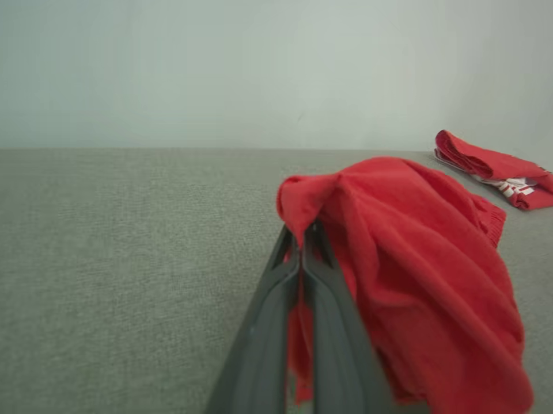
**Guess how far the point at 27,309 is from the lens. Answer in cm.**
14.1 cm

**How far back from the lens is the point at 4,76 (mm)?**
346 mm

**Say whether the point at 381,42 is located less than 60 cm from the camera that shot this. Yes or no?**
yes

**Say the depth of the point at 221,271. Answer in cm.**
18.1 cm

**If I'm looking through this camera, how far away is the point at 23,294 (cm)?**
14.6 cm

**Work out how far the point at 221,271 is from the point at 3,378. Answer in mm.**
105 mm

